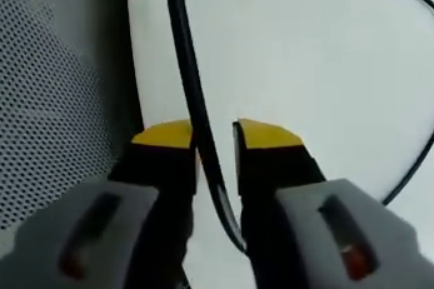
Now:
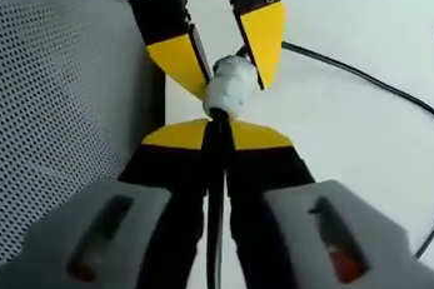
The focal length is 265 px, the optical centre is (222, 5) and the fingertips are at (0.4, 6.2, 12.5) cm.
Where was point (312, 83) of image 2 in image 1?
out of view
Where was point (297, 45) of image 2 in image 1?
out of view
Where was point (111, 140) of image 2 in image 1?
[84, 63]
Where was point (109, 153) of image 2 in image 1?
[84, 78]
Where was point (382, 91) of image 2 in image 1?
out of view
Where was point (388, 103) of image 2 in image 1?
out of view
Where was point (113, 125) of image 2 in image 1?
[84, 46]
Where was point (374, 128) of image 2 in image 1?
[357, 6]
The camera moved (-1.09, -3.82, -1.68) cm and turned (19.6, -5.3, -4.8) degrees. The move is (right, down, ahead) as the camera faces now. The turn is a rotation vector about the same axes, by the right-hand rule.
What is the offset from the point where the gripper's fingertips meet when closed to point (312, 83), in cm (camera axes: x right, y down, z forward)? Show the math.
Same point in image 1: out of view, so can't triangulate
Depth by eye ≈ 25.3 cm
Right of the camera ≈ 9.2 cm
Down from the camera ≈ 8.0 cm
Offset = (right, down, depth) - fingertips = (9.2, 8.0, 25.3) - (0.4, 6.2, 12.5) = (8.8, 1.8, 12.8) cm
Between the fingers? no
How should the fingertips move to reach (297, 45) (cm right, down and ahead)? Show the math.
Same point in image 1: out of view, so can't triangulate
Depth by eye ≈ 28.0 cm
Right of the camera ≈ 8.2 cm
Down from the camera ≈ 4.4 cm
Offset = (right, down, depth) - fingertips = (8.2, 4.4, 28.0) - (0.4, 6.2, 12.5) = (7.8, -1.8, 15.5) cm
Between the fingers? no
